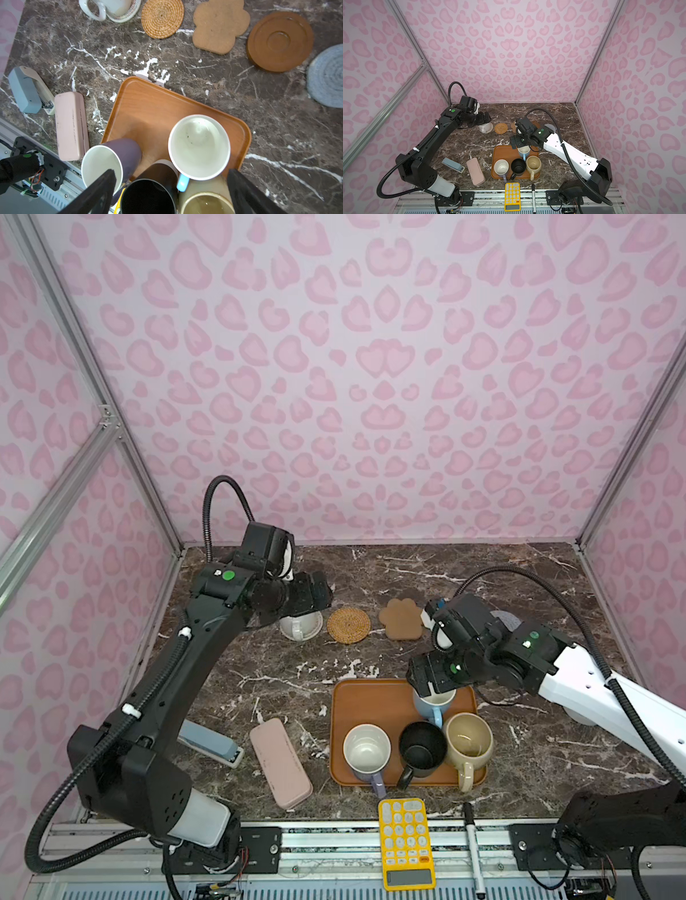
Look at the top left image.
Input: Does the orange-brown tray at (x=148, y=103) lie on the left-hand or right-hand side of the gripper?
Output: Left, judging by the image.
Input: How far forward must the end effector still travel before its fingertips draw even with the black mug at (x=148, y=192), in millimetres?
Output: I'd say 77 millimetres.
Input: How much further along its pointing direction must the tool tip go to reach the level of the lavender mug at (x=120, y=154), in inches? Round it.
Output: About 4 inches along the axis.
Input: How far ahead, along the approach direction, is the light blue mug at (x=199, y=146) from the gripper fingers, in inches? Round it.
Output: 5 inches more.
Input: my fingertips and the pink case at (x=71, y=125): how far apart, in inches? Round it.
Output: Looks like 13 inches.
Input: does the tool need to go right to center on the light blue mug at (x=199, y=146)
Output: yes
